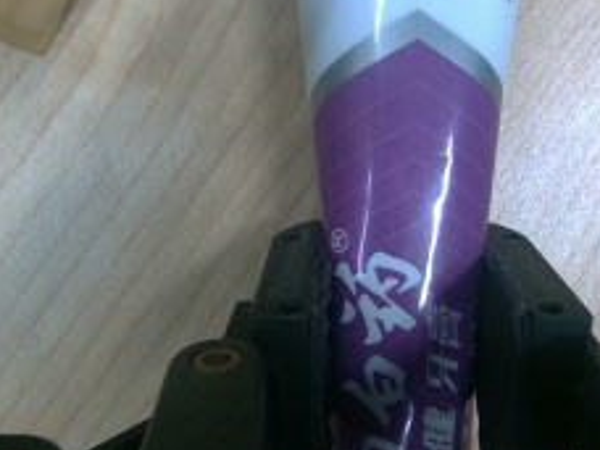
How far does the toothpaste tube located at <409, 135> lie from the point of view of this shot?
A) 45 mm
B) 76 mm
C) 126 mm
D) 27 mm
B
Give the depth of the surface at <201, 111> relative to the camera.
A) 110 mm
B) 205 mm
A
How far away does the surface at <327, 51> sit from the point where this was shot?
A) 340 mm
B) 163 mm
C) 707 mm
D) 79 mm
D
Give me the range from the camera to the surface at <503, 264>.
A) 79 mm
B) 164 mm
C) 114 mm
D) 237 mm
A
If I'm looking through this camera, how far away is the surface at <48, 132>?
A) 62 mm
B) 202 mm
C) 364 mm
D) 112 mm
D
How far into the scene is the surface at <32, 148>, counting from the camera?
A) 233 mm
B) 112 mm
B
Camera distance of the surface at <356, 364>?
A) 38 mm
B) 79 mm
B
